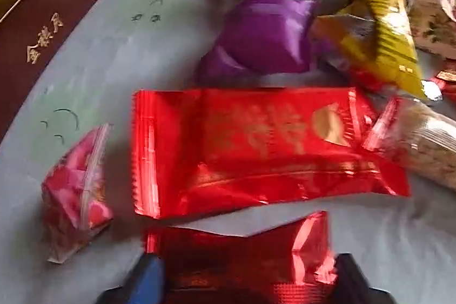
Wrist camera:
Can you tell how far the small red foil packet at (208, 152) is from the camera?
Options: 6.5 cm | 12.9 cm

12.9 cm

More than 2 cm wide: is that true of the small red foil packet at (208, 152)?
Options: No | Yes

Yes

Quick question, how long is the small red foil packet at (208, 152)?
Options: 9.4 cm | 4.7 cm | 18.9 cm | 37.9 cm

9.4 cm

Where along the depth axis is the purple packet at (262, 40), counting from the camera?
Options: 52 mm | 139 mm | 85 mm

139 mm

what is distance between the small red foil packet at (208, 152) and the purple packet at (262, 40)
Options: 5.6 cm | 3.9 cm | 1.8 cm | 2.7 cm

5.6 cm

